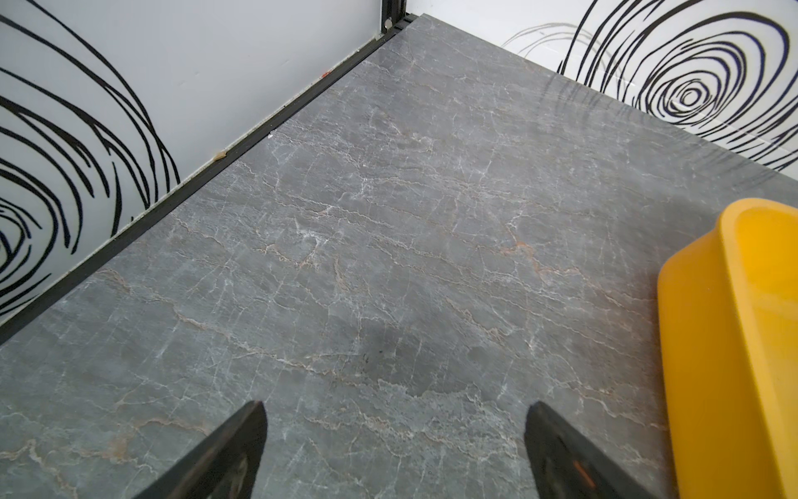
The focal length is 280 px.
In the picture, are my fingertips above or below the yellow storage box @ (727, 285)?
below
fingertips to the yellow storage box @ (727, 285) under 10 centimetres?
no
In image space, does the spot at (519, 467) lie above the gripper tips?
no
